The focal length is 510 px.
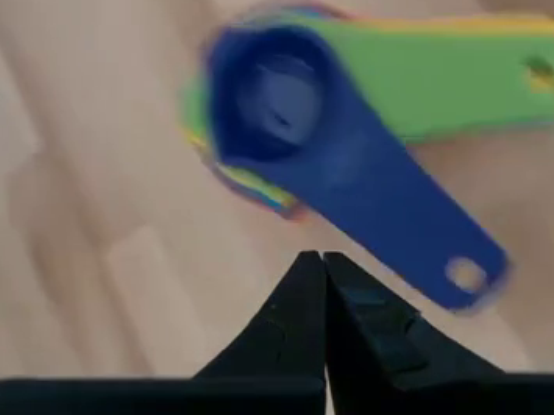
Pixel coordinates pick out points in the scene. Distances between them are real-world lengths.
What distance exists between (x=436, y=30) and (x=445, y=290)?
0.298 feet

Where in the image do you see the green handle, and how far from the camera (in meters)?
(468, 74), 0.167 meters

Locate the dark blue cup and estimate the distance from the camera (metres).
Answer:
(270, 100), 0.194 metres

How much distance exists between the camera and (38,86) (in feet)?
1.048

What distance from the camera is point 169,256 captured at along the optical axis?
285 millimetres

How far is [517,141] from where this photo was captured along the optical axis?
0.218 metres

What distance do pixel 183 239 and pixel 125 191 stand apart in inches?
1.88

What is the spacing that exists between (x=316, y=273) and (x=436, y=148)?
0.159 m

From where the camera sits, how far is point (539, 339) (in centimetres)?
21.8

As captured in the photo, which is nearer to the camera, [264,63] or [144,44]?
[264,63]

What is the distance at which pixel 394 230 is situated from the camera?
17.7cm

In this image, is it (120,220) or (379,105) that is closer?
(379,105)

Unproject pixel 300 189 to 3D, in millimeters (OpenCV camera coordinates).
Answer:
(8, -7, 181)

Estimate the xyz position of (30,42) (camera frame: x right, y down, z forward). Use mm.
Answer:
(-160, -107, 322)

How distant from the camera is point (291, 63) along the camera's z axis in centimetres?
18.6

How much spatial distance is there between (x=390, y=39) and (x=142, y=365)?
0.225 metres

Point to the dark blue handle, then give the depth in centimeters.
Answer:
[406,220], 17.6 centimeters

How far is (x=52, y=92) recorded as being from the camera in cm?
31.5

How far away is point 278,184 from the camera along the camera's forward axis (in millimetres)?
185

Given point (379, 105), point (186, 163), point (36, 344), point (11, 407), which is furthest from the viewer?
point (36, 344)
